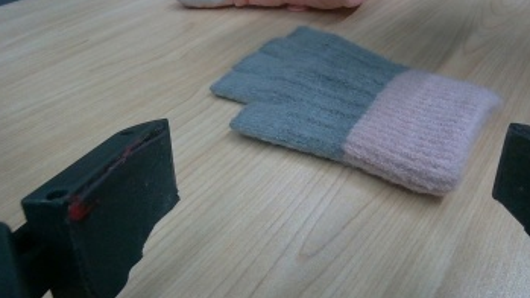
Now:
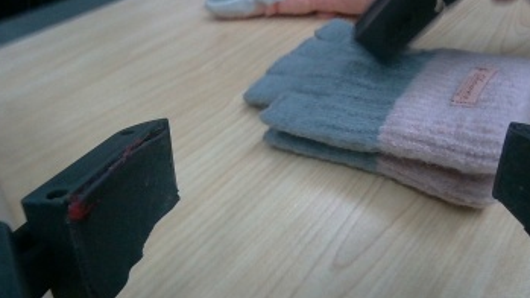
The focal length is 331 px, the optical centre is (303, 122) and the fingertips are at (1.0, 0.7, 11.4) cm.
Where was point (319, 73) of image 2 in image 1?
[287, 77]
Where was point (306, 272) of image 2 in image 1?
[272, 262]
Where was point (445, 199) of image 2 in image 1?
[408, 188]
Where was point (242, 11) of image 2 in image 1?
[210, 0]
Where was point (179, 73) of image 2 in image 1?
[143, 61]
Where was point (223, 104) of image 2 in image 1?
[190, 94]
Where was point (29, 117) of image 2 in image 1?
out of view
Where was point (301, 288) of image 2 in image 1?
[267, 278]
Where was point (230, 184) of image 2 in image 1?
[195, 175]
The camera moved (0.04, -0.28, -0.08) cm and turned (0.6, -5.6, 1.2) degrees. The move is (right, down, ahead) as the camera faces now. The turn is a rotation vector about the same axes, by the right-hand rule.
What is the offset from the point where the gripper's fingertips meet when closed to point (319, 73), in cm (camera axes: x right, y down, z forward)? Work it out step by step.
Same point in image 1: (287, 77)
Lens distortion: small
With the camera's turn undone = (287, 77) rotated by (-0.6, 5.6, -1.2) degrees = (318, 81)
Parallax in y = 81 − 73 = 8 px, too small to triangulate
Depth ≈ 19.9 cm
Right of the camera = (x − centre x) × depth ÷ focal length = (319 − 303) × 19.9 ÷ 331 = 1.0 cm
Down from the camera = (y − centre y) × depth ÷ focal length = (73 − 122) × 19.9 ÷ 331 = -2.9 cm
Offset = (right, down, depth) − fingertips = (1.0, -2.9, 19.9) − (1.0, 0.7, 11.4) = (0.0, -3.6, 8.5) cm
If I closed now, would that point be between the fingertips? no
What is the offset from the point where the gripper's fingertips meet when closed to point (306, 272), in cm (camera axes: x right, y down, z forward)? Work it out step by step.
Same point in image 1: (272, 262)
Lens distortion: small
With the camera's turn undone = (272, 262) rotated by (-0.6, 5.6, -1.2) degrees = (307, 266)
Parallax in y = 266 − 272 = -6 px, too small to triangulate
Depth ≈ 13.1 cm
Right of the camera = (x − centre x) × depth ÷ focal length = (306 − 303) × 13.1 ÷ 331 = 0.1 cm
Down from the camera = (y − centre y) × depth ÷ focal length = (272 − 122) × 13.1 ÷ 331 = 5.9 cm
Offset = (right, down, depth) − fingertips = (0.1, 5.9, 13.1) − (1.0, 0.7, 11.4) = (-0.9, 5.2, 1.7) cm
If I closed now, would that point be between the fingertips? no
